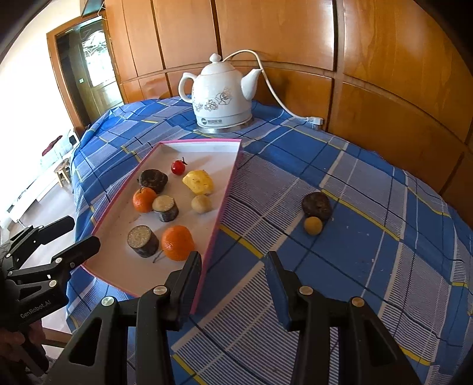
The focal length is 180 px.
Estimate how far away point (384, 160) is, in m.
0.306
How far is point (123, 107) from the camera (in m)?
0.724
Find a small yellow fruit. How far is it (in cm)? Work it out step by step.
Location: (313, 225)
Edges: (306, 232), (319, 219)
Size in pixels = sqrt((319 - 306)^2 + (232 - 219)^2) = 18 px
True size: about 2.3 cm
Distance from the camera = focal length * true size / size in pixels = 180 * 2.3 / 18 = 23.0 cm
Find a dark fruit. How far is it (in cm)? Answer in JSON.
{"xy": [315, 205], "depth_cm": 22.6}
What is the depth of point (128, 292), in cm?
16.1
